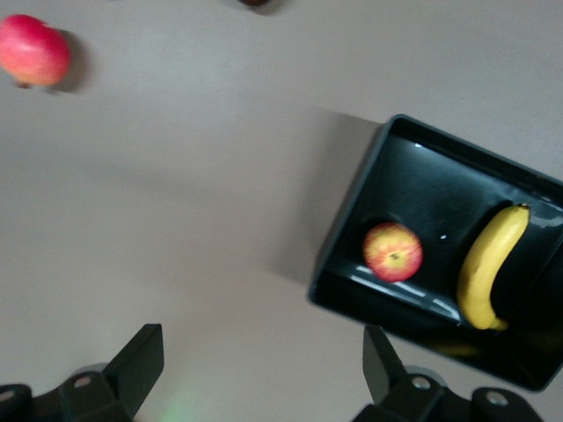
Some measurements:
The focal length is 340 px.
Cropping steadily from the right border, which object starts losing pixels first: the red pomegranate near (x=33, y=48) or the apple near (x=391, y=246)?
[A] the apple [B] the red pomegranate
A
With a horizontal ruler's zero at the left edge of the photo, which has the larger reading, the apple or the red pomegranate?
[A] the red pomegranate [B] the apple
B
Which way should the wrist camera pan, right or left, to push the banana out of the image soonest?
[A] left [B] right
A
If this image loads line by line from the bottom up, which of the red pomegranate or the apple appears on screen first?
[A] the red pomegranate [B] the apple
B
Turning the picture 90 degrees clockwise into portrait, which half would hold the banana, the bottom or top?
[A] bottom [B] top
A
